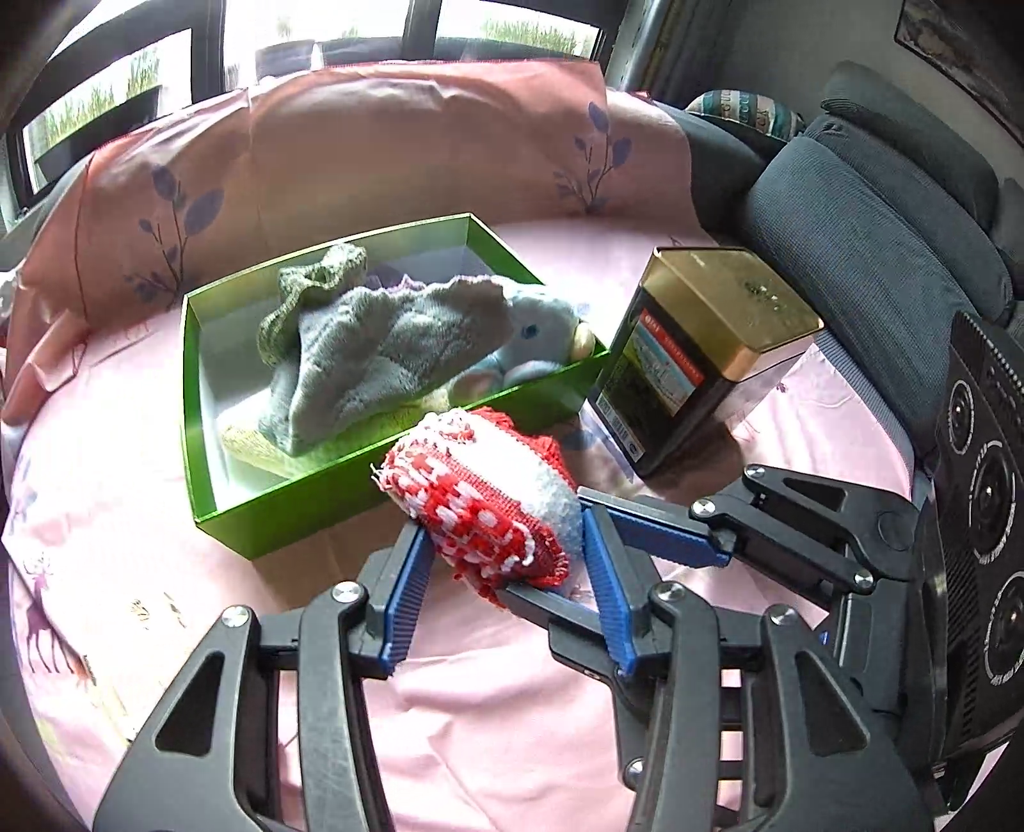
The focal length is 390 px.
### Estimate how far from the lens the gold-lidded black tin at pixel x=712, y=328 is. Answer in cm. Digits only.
18.9

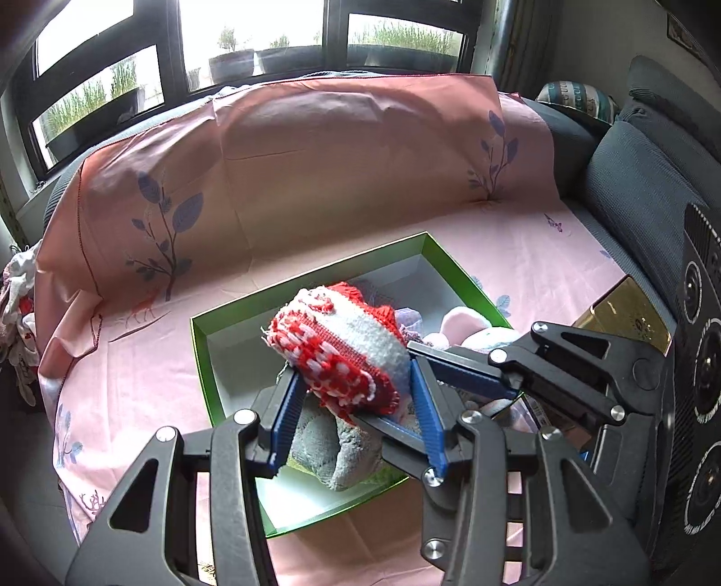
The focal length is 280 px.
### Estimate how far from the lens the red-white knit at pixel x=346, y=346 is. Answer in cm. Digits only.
10.4

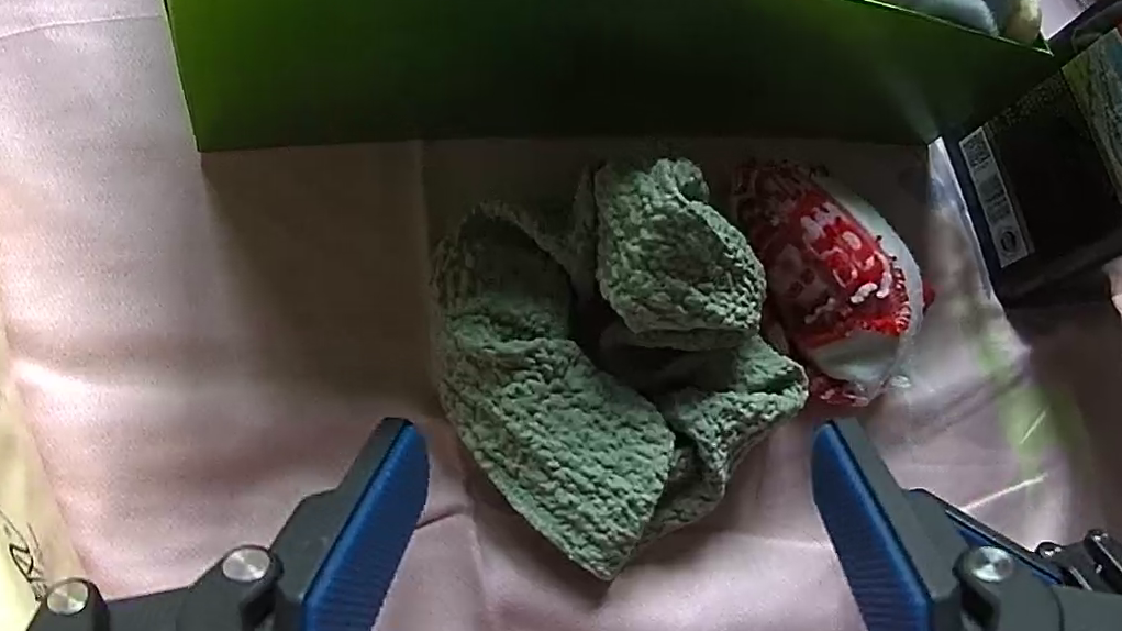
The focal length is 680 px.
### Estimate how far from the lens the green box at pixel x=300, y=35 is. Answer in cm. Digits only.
11.7

